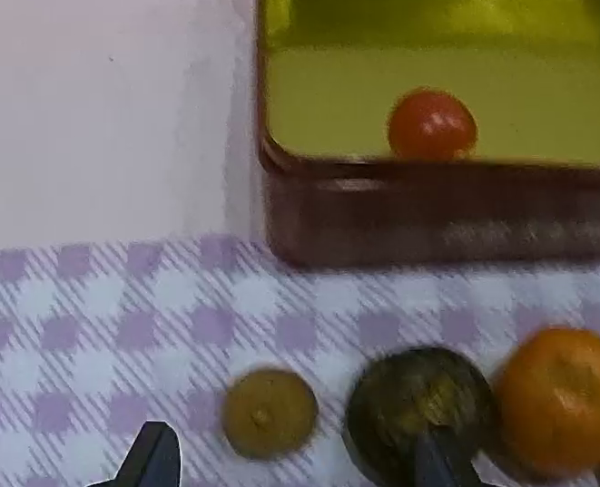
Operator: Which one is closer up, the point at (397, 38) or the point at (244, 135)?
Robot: the point at (244, 135)
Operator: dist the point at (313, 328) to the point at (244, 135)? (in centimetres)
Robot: 8.3 centimetres
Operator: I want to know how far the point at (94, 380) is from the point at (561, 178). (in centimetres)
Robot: 14.8 centimetres
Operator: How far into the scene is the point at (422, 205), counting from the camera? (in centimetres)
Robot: 15.0 centimetres
